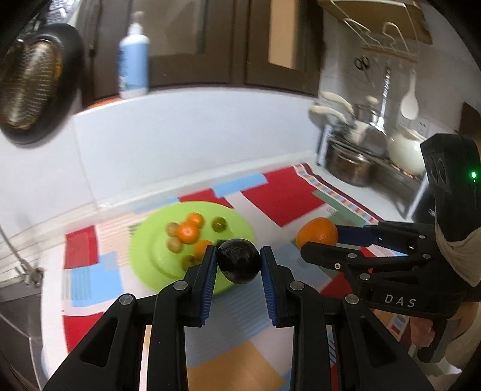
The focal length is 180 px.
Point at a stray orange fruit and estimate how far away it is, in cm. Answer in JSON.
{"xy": [319, 230], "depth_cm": 15.2}
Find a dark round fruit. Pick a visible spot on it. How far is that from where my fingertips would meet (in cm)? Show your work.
Where the fingertips would meet: at (237, 252), depth ~ 13.1 cm
Dark round fruit: at (237, 257), depth ~ 10.6 cm
Ahead = object depth - fingertip depth = 10.6 - 13.1 = -2.5 cm
Right of the fingertips ~ 0.0 cm
Down from the fingertips ~ -0.3 cm
Total distance = sqrt(ahead**2 + right**2 + down**2) = sqrt((-2.5)**2 + 0.0**2 + (-0.3)**2) = 2.5 cm
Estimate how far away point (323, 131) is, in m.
0.604
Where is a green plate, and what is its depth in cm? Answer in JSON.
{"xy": [157, 266], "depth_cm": 26.1}
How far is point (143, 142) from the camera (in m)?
0.312
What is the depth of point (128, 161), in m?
0.312
